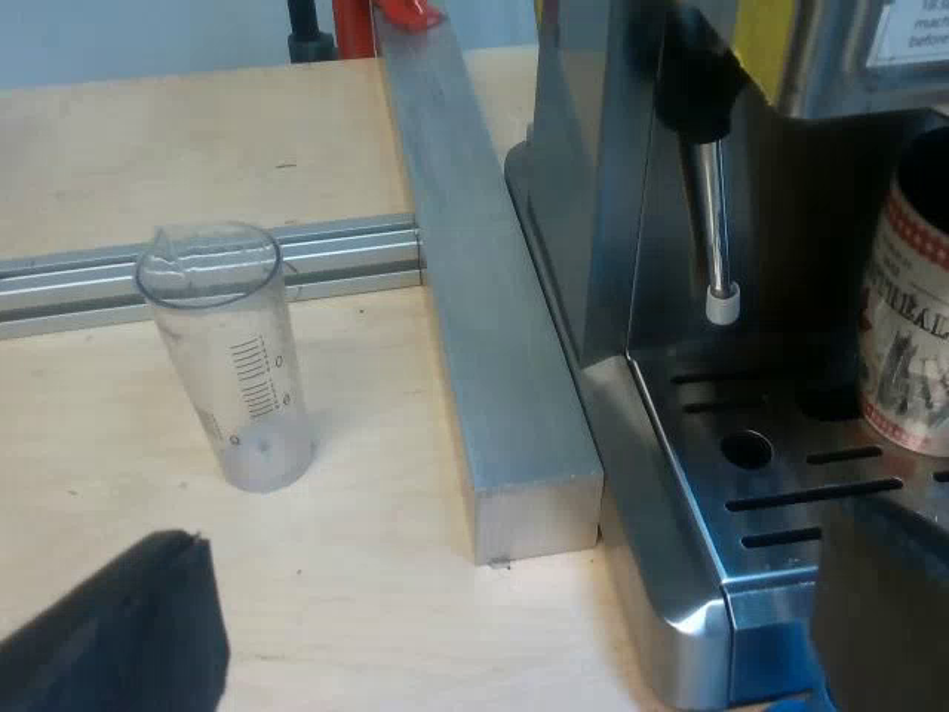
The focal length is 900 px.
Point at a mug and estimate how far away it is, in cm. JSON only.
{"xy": [912, 349], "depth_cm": 29.8}
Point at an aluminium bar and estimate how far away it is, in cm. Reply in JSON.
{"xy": [475, 297], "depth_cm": 40.2}
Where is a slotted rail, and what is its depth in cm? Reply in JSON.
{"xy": [89, 275], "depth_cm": 47.1}
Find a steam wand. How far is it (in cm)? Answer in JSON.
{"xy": [716, 223], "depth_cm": 32.9}
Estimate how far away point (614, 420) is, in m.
0.346
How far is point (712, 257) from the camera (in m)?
0.339
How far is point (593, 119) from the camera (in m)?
0.319
